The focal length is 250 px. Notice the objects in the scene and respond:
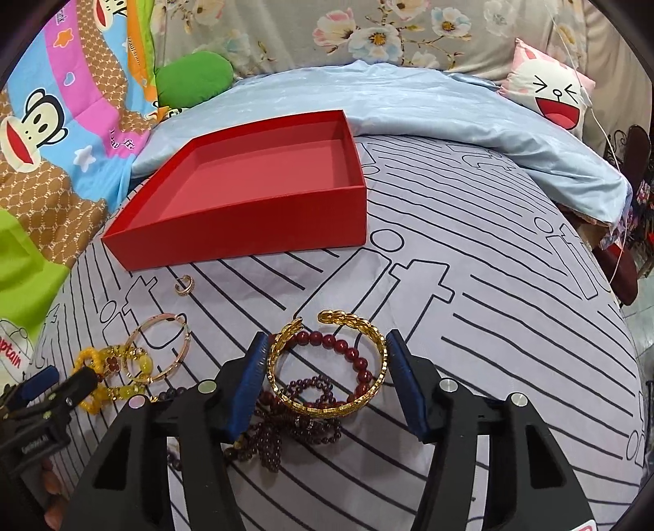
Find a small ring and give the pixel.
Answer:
(184,285)

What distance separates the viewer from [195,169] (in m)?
0.334

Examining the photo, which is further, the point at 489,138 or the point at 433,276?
the point at 489,138

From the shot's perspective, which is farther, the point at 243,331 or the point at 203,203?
the point at 203,203

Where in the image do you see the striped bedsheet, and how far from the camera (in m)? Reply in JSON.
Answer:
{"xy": [491, 327], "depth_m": 0.133}

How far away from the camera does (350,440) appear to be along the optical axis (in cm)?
10.7

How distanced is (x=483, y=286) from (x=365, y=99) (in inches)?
16.73

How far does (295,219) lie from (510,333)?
161 millimetres

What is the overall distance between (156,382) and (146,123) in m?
0.729

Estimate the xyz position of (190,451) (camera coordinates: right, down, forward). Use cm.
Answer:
(-3.6, 4.6, 4.6)

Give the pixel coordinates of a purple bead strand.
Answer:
[294,421]

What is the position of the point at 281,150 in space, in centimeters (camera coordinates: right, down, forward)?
(-6.8, -17.8, 32.8)

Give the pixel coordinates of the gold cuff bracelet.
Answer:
[327,368]

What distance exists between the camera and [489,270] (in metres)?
0.160

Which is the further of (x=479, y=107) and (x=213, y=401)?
(x=479, y=107)

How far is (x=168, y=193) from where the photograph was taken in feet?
0.895

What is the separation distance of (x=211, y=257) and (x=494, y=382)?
219mm

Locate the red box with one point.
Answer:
(245,196)

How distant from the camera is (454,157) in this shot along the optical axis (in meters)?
0.281

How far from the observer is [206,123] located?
41.2 cm

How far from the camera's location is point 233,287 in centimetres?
17.5

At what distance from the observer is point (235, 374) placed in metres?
0.085
